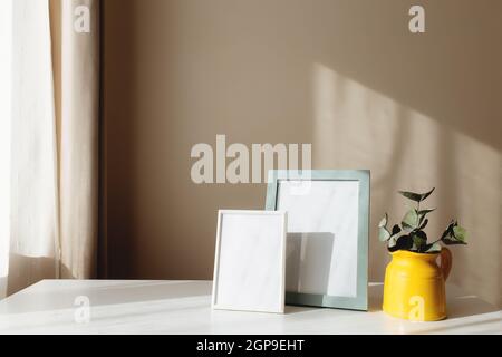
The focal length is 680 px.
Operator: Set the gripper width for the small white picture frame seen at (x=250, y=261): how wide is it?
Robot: Probably around 0.13 metres.
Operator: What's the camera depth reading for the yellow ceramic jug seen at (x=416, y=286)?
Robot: 1.20 metres from the camera.
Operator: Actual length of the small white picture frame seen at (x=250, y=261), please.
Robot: My estimate is 0.19 metres.
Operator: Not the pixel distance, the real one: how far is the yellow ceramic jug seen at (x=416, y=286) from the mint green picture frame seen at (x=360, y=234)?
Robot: 0.14 metres
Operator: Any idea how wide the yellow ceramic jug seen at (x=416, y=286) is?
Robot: 0.11 metres wide.
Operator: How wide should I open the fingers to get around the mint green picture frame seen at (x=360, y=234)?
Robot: 0.19 metres or so.
